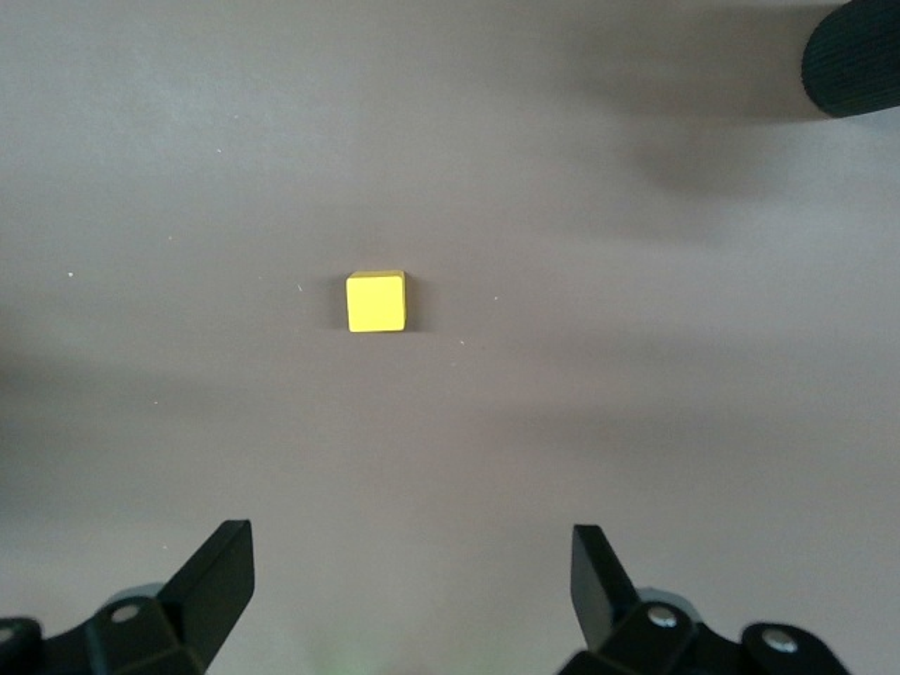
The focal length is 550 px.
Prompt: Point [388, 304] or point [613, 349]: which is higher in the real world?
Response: point [388, 304]

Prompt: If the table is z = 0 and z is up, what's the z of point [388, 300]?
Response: 0.048 m

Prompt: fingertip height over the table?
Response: 0.387 m

